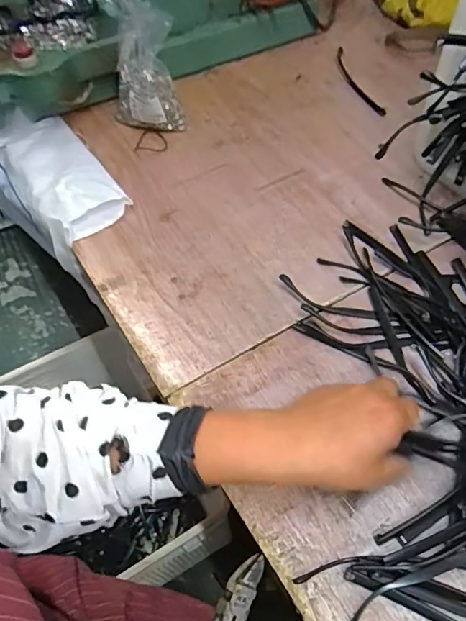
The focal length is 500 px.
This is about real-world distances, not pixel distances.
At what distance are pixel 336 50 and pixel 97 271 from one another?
1.462ft

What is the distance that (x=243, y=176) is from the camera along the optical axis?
0.571m

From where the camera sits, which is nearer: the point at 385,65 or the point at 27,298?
the point at 385,65

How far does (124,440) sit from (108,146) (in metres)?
0.414

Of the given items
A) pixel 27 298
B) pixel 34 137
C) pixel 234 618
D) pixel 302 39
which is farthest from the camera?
pixel 27 298

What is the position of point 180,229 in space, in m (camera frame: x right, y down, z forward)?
(-0.048, -0.072, 0.533)

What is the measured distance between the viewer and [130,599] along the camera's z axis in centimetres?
40.2

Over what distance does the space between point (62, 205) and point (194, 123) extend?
0.591ft

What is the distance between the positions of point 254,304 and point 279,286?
31 mm

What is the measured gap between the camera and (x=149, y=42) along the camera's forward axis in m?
0.581

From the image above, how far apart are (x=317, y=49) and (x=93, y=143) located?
0.318 metres

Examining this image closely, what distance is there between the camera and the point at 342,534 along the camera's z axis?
0.332 metres

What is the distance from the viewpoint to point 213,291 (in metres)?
0.479

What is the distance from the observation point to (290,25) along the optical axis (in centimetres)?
70.3

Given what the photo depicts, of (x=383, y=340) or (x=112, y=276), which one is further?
(x=112, y=276)

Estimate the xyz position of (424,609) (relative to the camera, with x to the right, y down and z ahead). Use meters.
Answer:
(0.131, 0.206, 0.296)

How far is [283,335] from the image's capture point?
441 millimetres

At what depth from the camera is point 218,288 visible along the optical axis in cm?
48.0

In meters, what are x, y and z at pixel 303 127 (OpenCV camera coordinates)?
(0.088, -0.201, 0.617)

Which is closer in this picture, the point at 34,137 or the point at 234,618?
the point at 234,618

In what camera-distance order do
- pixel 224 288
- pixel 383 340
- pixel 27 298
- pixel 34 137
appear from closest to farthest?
1. pixel 383 340
2. pixel 224 288
3. pixel 34 137
4. pixel 27 298

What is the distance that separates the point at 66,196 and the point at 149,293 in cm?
15.0

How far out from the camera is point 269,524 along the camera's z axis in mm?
342
